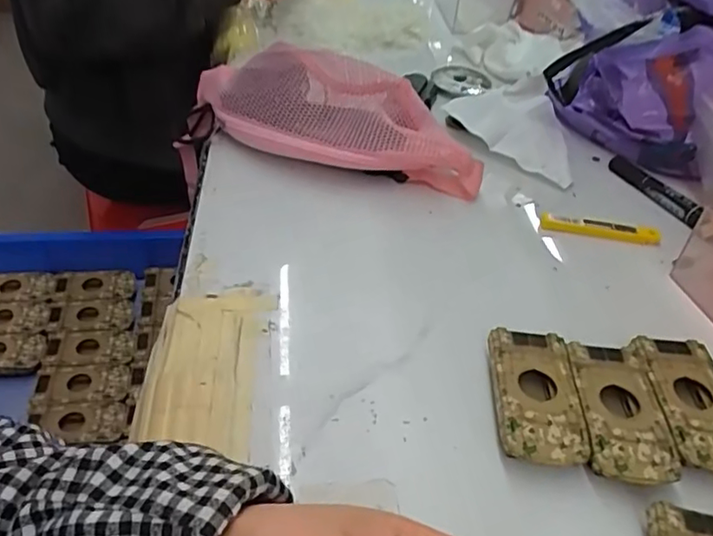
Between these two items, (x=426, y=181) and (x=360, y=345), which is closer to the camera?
(x=360, y=345)

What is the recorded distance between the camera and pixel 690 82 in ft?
1.88

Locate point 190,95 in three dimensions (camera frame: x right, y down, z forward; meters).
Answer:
(-0.257, -0.265, 0.887)

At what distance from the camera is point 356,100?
59.4 cm

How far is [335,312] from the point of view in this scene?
439 mm

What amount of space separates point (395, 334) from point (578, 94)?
407mm

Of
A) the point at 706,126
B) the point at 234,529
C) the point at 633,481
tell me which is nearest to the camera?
the point at 234,529

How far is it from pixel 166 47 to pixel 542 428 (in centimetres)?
64.5

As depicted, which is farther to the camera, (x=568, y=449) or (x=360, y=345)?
(x=360, y=345)

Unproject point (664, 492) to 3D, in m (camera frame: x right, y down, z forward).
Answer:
(0.179, 0.131, 0.345)

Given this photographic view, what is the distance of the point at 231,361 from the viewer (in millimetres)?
395

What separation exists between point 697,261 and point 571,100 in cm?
23.1

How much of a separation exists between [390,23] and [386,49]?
81mm

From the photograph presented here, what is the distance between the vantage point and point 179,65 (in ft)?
2.60

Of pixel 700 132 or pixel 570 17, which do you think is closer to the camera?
pixel 700 132

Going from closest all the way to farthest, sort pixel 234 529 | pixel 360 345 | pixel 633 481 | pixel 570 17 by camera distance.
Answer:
pixel 234 529
pixel 633 481
pixel 360 345
pixel 570 17

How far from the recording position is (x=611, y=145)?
0.66m

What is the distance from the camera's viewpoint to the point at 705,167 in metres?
0.58

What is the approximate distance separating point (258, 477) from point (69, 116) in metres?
0.77

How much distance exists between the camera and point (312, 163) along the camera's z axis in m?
0.56

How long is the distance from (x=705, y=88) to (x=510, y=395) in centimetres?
40.4

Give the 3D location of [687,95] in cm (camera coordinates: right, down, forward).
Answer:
(31.9, -16.7, 57.8)

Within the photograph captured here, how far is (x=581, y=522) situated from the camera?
0.35m
